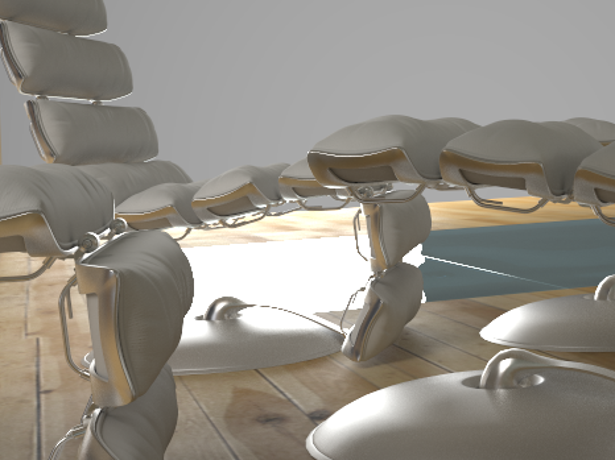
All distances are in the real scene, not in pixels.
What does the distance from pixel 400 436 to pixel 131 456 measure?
444 millimetres

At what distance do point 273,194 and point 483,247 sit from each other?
2344 millimetres

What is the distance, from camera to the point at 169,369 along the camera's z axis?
1.61 meters

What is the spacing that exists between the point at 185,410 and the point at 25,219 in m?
0.88

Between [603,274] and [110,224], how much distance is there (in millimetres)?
2166

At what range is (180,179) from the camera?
2604 millimetres

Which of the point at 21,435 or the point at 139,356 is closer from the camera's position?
the point at 139,356

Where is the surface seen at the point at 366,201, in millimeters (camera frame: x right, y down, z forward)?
(75, -37, 1491)

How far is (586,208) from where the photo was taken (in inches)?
259

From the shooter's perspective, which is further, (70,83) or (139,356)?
(70,83)

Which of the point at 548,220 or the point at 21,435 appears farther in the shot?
the point at 548,220

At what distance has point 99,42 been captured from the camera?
259cm

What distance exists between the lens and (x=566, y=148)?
148 cm

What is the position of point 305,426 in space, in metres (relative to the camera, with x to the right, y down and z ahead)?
(0.00, 0.28, 1.74)

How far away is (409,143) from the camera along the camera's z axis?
4.56 feet

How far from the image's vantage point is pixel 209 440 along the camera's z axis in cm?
169

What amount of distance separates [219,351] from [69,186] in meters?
0.98

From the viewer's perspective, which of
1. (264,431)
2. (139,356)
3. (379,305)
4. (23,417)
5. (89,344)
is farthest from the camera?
(89,344)

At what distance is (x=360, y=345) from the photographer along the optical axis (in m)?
2.13

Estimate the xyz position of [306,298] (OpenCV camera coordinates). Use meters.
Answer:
(0.00, 0.18, 3.22)

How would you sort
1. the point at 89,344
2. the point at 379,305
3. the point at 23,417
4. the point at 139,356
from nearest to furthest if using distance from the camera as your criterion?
the point at 139,356
the point at 23,417
the point at 379,305
the point at 89,344

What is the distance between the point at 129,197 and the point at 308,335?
0.44 meters

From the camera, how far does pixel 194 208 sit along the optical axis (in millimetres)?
2187
